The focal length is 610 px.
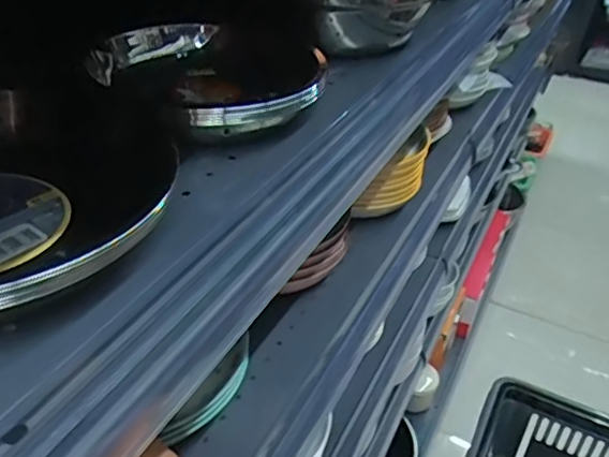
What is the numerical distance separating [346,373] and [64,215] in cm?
44.7

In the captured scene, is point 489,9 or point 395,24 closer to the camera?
point 395,24

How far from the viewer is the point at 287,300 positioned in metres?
0.604

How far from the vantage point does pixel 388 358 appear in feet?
3.226

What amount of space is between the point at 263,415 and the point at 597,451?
0.517m

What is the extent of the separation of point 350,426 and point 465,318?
74.8 cm

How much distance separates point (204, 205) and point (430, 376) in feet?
3.904

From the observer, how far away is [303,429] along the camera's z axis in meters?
0.588

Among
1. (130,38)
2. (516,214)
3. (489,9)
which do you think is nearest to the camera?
(130,38)

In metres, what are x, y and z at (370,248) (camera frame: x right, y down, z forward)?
(0.081, 0.024, 0.751)

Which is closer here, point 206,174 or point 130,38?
point 206,174

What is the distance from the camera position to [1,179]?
1.077 ft

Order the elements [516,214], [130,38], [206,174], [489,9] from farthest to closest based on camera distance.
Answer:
1. [516,214]
2. [489,9]
3. [130,38]
4. [206,174]

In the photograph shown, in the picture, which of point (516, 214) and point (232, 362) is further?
point (516, 214)

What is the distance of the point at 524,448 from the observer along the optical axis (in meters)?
0.859

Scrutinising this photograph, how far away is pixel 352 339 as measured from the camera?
69.0 centimetres

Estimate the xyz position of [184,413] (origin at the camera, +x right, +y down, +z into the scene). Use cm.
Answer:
(-9.4, 14.6, 47.9)

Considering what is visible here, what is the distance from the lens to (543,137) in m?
2.239

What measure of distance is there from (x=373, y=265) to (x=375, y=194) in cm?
9.6

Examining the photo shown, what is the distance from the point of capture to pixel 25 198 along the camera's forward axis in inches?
12.35

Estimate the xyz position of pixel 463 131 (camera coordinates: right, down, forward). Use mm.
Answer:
(245, -149, 938)

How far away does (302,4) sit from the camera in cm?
49.7

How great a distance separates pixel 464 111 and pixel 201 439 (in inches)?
27.31
